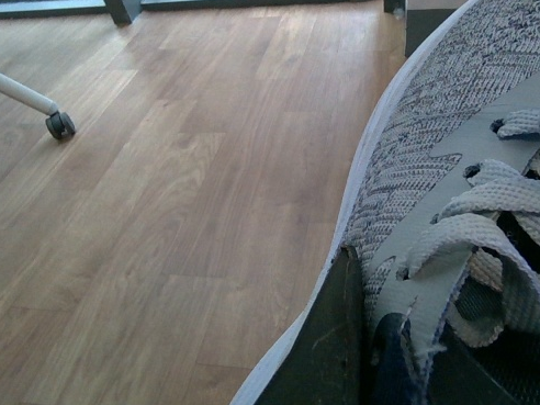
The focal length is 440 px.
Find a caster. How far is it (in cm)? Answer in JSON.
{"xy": [60, 126], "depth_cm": 99.4}
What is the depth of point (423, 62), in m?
0.133
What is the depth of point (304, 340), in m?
0.069
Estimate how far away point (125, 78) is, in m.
1.164
